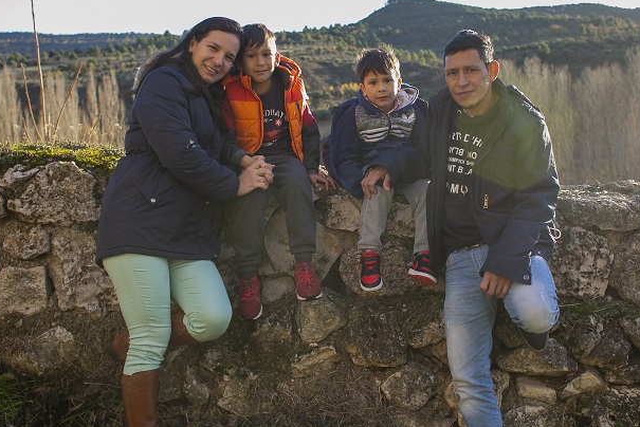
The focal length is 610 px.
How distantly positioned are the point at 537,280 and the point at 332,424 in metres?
1.21

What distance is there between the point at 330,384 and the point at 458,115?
1.48 meters

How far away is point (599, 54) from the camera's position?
23620 millimetres

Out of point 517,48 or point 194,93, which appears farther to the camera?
point 517,48

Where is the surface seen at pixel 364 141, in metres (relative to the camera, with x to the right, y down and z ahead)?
(0.24, -0.39, 3.26)

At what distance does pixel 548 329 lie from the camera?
262 centimetres

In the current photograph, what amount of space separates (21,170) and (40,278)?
0.53 metres

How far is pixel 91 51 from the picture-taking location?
28759 mm

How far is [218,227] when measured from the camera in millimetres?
2885

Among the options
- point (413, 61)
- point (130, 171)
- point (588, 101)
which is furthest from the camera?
point (413, 61)

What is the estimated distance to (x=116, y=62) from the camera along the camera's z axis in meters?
26.1

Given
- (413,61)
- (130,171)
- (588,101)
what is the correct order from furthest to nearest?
(413,61)
(588,101)
(130,171)

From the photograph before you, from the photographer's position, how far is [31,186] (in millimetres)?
2976

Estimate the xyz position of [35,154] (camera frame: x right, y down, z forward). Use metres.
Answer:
(-1.42, -0.29, 3.10)

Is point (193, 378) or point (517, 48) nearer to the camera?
point (193, 378)

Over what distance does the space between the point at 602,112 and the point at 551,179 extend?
46.7 feet

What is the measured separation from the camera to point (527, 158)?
2.68 metres

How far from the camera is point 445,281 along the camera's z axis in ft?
9.55

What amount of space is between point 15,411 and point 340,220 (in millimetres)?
1764

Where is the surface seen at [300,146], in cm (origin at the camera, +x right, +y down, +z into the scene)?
(-10, -35, 319)

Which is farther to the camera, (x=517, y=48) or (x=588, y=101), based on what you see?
(x=517, y=48)

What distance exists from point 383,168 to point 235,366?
122cm

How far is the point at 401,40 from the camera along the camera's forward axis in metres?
38.3
